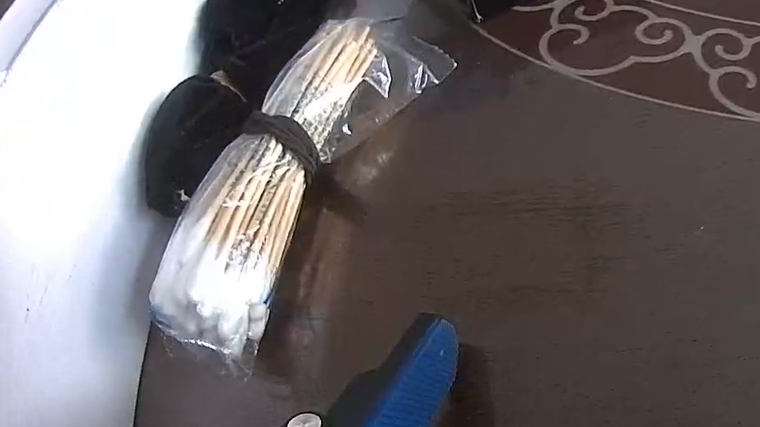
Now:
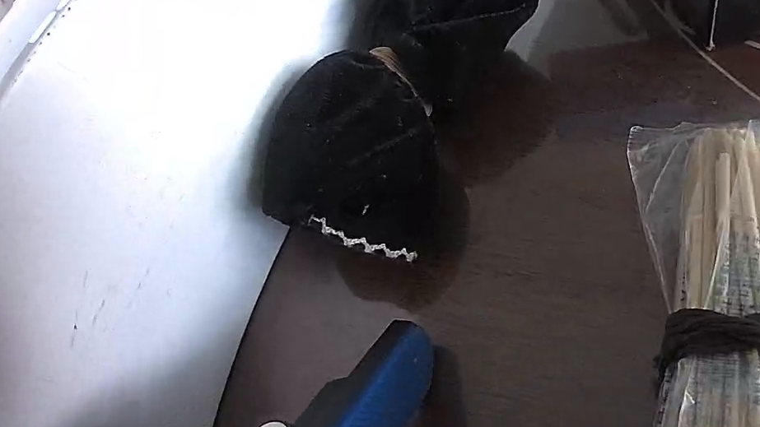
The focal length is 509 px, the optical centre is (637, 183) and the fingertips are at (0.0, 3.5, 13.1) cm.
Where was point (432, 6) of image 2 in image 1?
[248, 33]
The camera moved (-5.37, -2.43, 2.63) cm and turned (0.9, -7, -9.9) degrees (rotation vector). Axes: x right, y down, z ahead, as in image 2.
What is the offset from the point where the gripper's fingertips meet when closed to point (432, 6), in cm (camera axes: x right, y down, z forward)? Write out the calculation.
Match in image 1: (248, 33)
Lens distortion: too large to triangulate
Depth by eye ≈ 13.8 cm
Right of the camera ≈ -6.2 cm
Down from the camera ≈ -5.4 cm
Offset = (right, down, depth) − fingertips = (-6.2, -5.4, 13.8) − (0.0, 3.5, 13.1) = (-6.2, -8.9, 0.7) cm
Between the fingers? no
